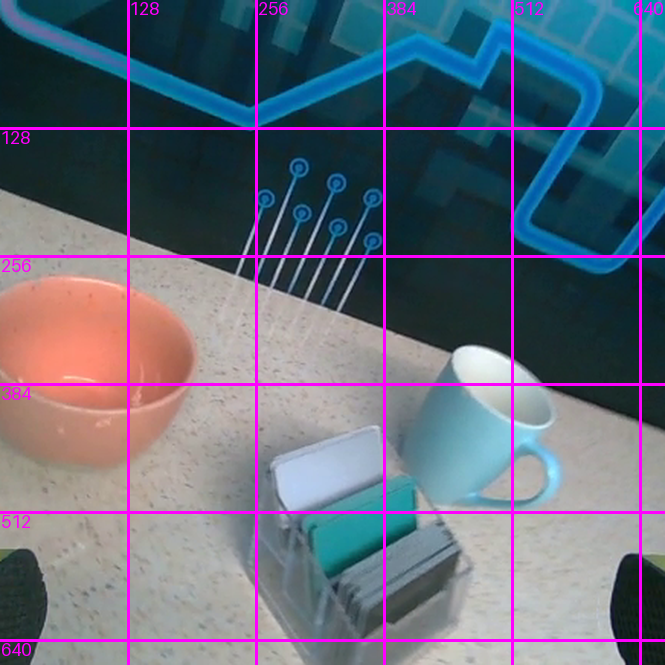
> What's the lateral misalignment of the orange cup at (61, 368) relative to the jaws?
Roughly 17.2 cm left.
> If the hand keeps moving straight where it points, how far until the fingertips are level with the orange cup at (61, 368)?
26.8 cm ahead.
